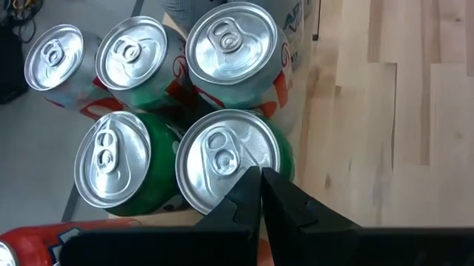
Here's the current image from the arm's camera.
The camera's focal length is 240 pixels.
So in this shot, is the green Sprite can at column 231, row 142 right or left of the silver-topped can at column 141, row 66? Right
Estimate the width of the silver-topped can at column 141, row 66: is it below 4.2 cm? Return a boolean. False
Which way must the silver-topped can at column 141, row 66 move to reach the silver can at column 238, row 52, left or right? Right
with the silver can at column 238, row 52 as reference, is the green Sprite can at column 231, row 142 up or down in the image Down
